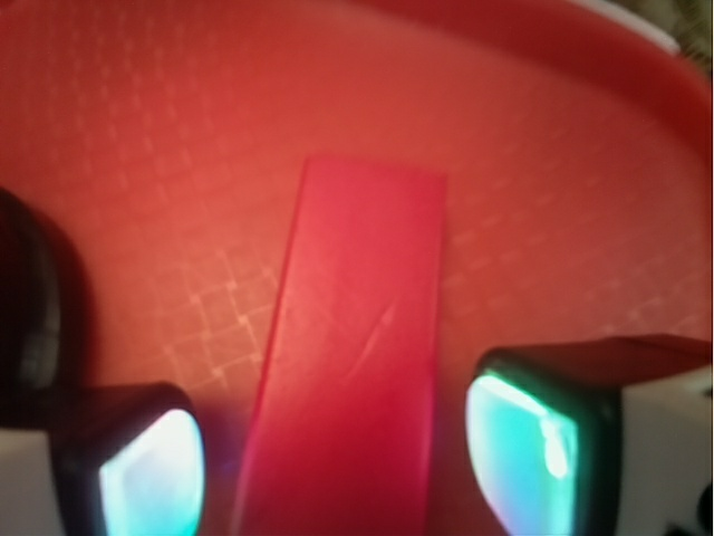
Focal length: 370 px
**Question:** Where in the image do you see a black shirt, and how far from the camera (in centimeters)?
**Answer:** I'd need a view that shows the black shirt, and this one doesn't.

**Question:** depth check: the spot at pixel (584, 98) vs the spot at pixel (249, 377), which is farther
Use a full sentence.
**Answer:** In terms of distance to the camera, between the spot at pixel (584, 98) and the spot at pixel (249, 377) the larger belongs to the spot at pixel (584, 98).

**Question:** Depth to the spot at pixel (306, 413), please. Give it in centimeters. A rough figure will do. Use a full sentence.
**Answer:** Relative to the camera, the spot at pixel (306, 413) sits at a depth of 7cm.

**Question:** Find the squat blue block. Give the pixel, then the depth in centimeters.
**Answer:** The camera can't see the squat blue block from here.

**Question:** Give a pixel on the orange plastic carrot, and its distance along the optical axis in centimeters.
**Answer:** I can't find the orange plastic carrot in this picture.

